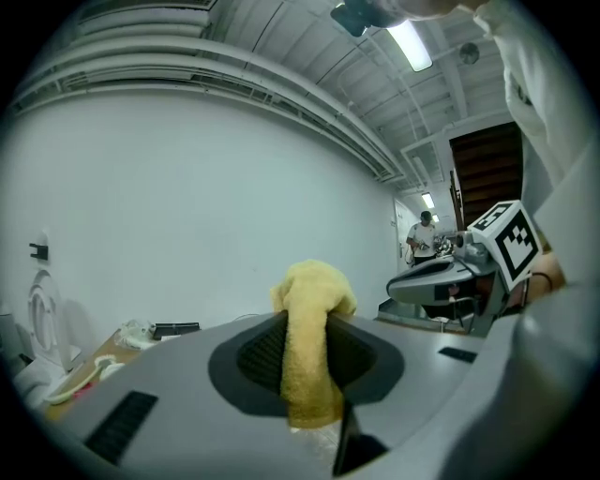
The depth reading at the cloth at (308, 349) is 0.1 meters.
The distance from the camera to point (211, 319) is 0.8 meters.
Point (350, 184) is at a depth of 1.8 meters.
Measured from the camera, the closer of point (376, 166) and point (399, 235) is point (376, 166).
